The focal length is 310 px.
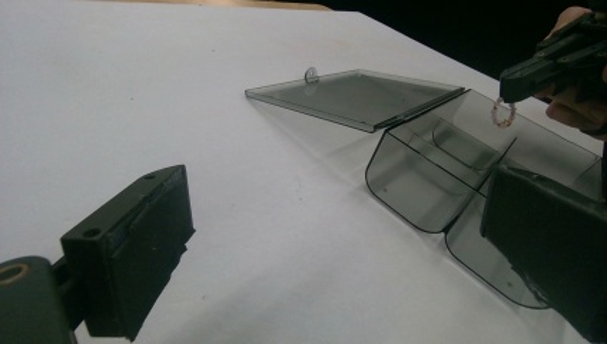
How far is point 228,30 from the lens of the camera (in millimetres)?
376

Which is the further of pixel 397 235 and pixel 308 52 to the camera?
pixel 308 52

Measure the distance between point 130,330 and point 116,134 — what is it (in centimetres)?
15.6

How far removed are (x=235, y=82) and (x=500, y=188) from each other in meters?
0.24

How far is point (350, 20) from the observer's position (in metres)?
0.60

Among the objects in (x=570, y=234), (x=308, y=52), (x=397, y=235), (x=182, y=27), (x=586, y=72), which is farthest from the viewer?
(x=308, y=52)

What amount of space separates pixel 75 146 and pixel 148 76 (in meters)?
0.10

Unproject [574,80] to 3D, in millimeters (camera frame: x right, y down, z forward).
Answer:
(227, -76, 258)

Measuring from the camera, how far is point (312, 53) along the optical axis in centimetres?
39.4

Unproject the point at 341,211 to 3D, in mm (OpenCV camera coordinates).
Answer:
(23, 24, 189)

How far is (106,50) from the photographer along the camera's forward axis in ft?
0.85

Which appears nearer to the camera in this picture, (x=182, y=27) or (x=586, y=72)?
(x=586, y=72)

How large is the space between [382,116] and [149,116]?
0.518ft

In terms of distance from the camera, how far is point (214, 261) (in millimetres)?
140

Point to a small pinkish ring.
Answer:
(503, 112)

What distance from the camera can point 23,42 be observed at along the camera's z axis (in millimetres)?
233

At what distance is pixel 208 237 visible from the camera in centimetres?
14.9

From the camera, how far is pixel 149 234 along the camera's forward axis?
67 millimetres
